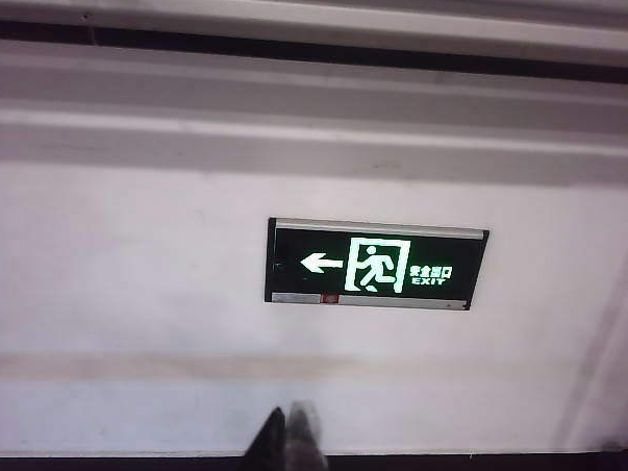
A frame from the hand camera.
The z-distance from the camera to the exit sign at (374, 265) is 0.810 metres.
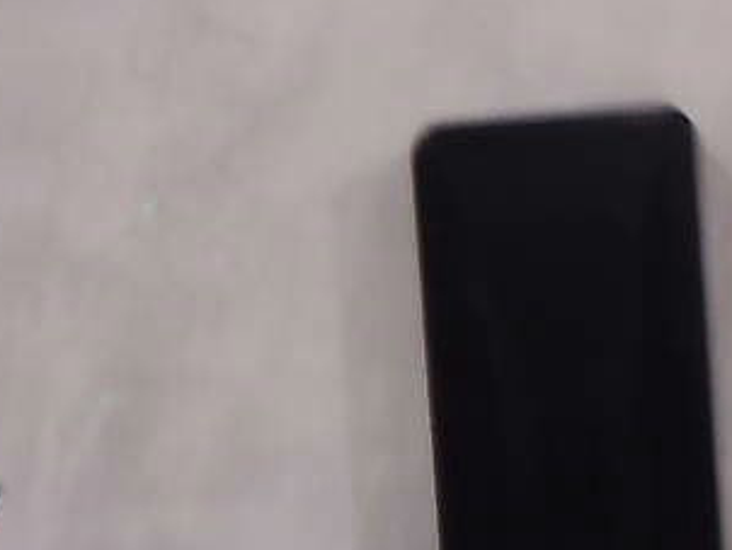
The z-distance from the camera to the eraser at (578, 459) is 0.204 metres.
